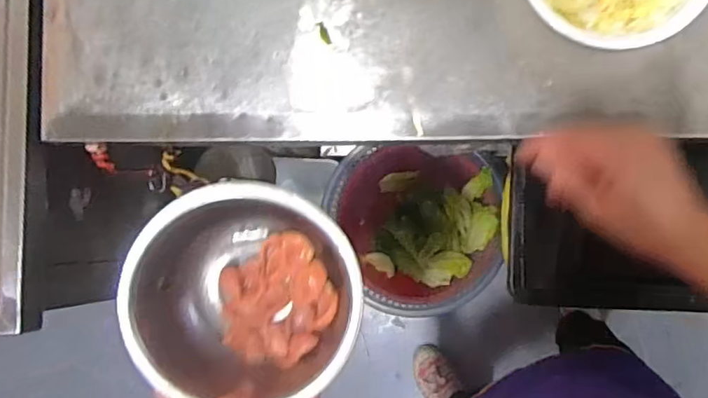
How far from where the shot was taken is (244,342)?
459 millimetres

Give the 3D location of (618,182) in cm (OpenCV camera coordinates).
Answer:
(17.6, -1.1, 35.7)

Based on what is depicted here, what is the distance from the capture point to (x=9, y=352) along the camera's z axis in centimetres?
153.2

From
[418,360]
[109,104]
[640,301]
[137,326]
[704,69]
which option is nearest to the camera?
[137,326]

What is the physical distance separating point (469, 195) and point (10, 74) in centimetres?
68.7

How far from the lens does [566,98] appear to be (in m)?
0.50

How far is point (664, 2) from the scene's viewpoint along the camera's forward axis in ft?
1.47

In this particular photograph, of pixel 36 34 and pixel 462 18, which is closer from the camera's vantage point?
pixel 462 18

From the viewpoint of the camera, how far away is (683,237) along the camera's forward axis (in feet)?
1.12

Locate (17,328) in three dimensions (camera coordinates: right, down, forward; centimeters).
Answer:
(-33.1, 13.0, 59.3)

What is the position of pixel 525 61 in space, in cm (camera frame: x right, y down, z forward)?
(15.8, -12.6, 50.7)

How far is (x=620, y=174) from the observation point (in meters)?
0.35

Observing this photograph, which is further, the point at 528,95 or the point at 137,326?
the point at 528,95

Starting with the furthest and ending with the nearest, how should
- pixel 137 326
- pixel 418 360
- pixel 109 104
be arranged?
1. pixel 418 360
2. pixel 109 104
3. pixel 137 326

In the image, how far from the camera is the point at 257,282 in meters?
0.46

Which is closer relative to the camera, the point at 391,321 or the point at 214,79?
the point at 214,79

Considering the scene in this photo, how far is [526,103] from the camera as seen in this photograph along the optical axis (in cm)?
50.6

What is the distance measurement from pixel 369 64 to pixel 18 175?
361mm

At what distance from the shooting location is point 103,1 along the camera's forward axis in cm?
56.5

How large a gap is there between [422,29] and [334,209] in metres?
0.54

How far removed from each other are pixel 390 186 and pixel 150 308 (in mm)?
749

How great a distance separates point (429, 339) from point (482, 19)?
36.03 inches

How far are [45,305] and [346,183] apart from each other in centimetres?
52.2
